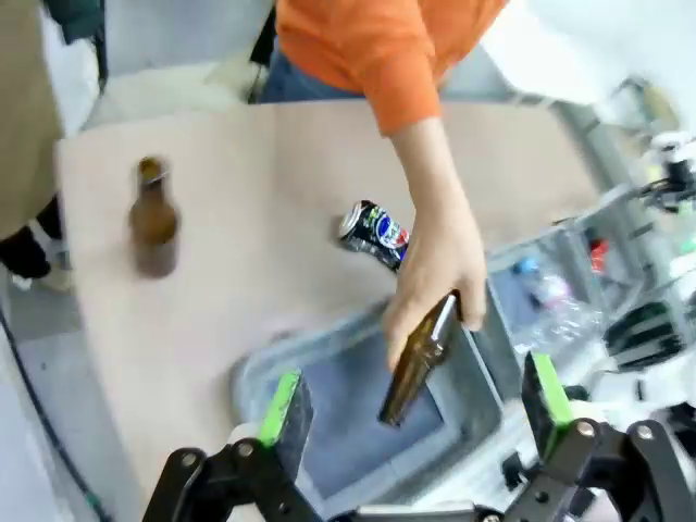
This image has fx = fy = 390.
Question: What depth would a depth sensor at the camera report for the spot at (610,23) in cm? A rough figure will do. Format: JSON
Answer: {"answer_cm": 219}

Question: camera to the spot at (72,481) distance pls
Measure in cm. A rough figure will do. Format: JSON
Answer: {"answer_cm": 94}

Question: Of the two, the spot at (132,499) and the spot at (285,233), which is closest to the camera? Format: JSON
Answer: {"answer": "spot at (285,233)"}

Question: The spot at (285,233) to the spot at (72,481), how far in cm? A rough figure will do. Format: JSON
Answer: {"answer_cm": 120}

Question: camera to the spot at (352,99) distance pls
Measure in cm. A rough figure will do. Format: JSON
Answer: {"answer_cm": 67}

Question: Who is nearer to the camera, the spot at (407,28) or the spot at (333,175)? Format: JSON
Answer: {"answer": "spot at (407,28)"}

Question: Q: distance between the spot at (407,28) and the spot at (610,23) in cm? A rough figure will do. Format: JSON
Answer: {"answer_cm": 321}

